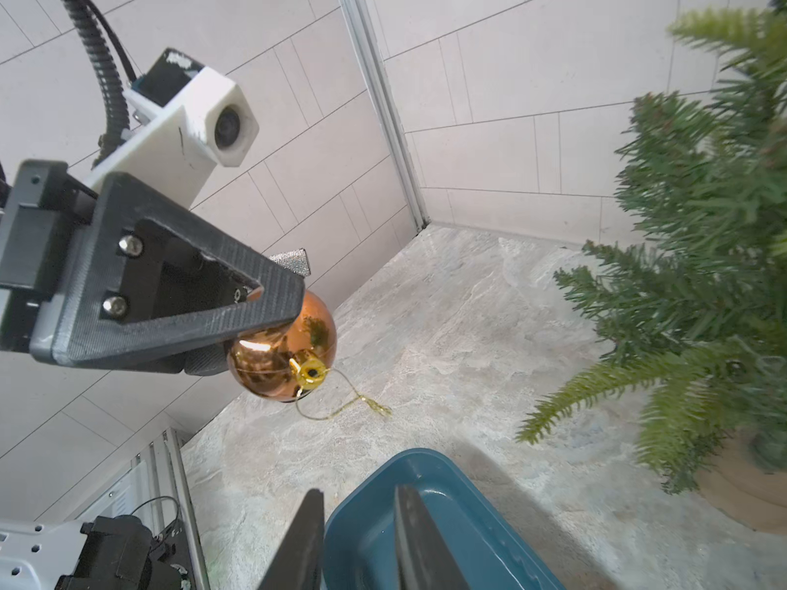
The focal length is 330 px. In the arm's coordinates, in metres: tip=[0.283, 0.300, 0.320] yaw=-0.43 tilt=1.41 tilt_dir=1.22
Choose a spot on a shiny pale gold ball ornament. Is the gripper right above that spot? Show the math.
Shiny pale gold ball ornament: pixel (279, 359)
Spot straight below the gripper: below the picture
Error right in the picture: about -0.030 m
Error up in the picture: about 0.050 m
Picture right, in the arm's axes = (cos(yaw), sin(yaw)) = (cos(-0.43), sin(-0.43)) = (0.909, -0.417)
Picture up, in the arm's axes = (-sin(yaw), cos(yaw)) = (0.417, 0.909)
Move = error right * picture right + error up * picture up = -0.030 * (0.909, -0.417) + 0.050 * (0.417, 0.909) = (-0.006, 0.058) m
Goal = tip + move = (0.283, 0.300) + (-0.006, 0.058) = (0.277, 0.358) m
Distance to move = sqrt((-0.006)^2 + 0.058^2) = 0.058 m
Lined up (within 0.02 m)? 0.058 >= 0.02, so no
